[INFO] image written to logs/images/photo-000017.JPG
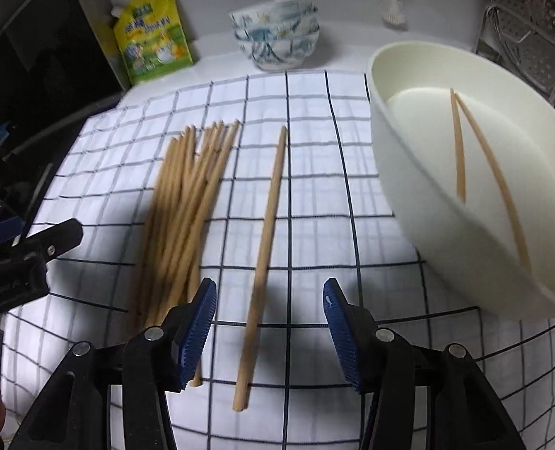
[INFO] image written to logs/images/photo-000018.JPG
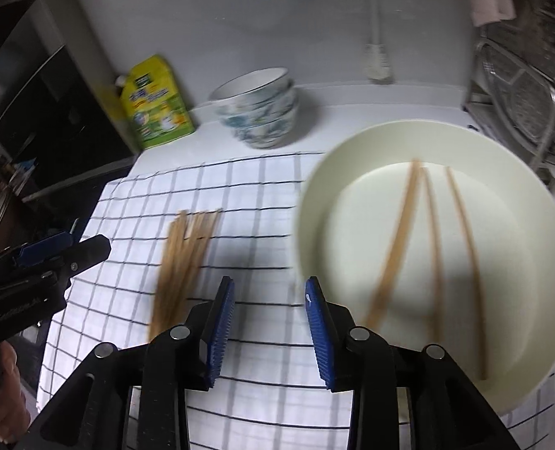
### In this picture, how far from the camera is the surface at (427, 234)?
roughly 22.3 cm

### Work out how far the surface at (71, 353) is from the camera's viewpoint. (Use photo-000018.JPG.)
roughly 23.7 cm

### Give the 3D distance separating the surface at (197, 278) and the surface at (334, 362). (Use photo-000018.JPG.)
roughly 23.4 cm

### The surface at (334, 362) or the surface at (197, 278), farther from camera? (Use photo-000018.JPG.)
the surface at (197, 278)

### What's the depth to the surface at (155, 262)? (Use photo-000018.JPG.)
roughly 30.0 cm

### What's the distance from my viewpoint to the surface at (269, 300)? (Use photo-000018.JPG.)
roughly 24.6 cm

